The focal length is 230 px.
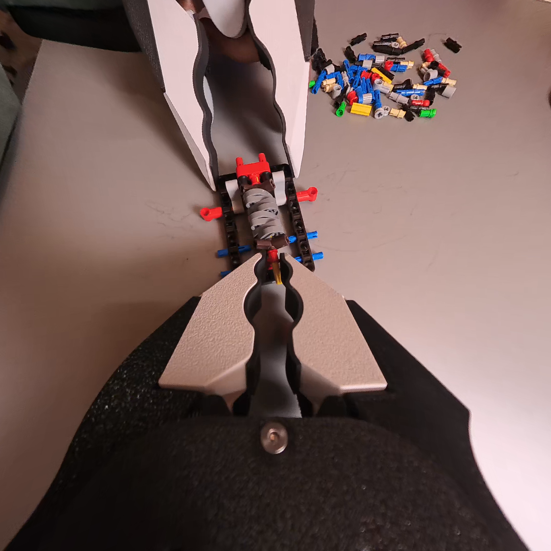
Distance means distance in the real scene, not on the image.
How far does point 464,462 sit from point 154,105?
11.64 inches

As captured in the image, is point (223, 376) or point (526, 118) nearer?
point (223, 376)

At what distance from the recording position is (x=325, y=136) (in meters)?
0.199

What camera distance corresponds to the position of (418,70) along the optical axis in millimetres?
218

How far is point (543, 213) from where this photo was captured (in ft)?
0.573

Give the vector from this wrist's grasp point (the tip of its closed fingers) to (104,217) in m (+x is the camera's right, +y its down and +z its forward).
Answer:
(-0.134, -0.031, 0.028)

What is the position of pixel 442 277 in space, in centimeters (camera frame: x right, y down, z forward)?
(11.7, 0.2, 16.3)

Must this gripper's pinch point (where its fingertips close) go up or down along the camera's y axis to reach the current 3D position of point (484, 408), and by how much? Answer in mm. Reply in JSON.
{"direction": "down", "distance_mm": 95}

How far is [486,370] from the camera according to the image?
0.479ft

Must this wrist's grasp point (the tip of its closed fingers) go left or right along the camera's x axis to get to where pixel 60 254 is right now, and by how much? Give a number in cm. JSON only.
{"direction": "left", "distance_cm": 16.1}

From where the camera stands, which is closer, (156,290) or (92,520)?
(92,520)

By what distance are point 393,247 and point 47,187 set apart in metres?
0.279

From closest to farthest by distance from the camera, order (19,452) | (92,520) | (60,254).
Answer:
(92,520)
(19,452)
(60,254)

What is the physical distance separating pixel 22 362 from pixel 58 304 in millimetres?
41

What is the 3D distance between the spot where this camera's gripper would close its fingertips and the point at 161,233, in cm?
9.2

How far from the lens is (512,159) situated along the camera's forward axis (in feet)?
0.619

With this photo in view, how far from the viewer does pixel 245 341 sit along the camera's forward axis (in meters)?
0.076

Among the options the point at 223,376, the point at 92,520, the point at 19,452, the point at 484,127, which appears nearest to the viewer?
the point at 92,520

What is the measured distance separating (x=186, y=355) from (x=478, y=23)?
0.398m

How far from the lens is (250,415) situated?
0.141 metres

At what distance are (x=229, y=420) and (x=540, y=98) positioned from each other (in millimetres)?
346

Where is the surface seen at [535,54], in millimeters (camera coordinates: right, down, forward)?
(247, -210, 220)

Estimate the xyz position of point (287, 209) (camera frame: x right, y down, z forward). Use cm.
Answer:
(0.9, -5.1, 17.9)

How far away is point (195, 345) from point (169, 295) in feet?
0.333

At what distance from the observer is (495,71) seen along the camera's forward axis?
0.215 m

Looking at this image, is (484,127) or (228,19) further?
(484,127)

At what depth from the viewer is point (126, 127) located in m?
0.205
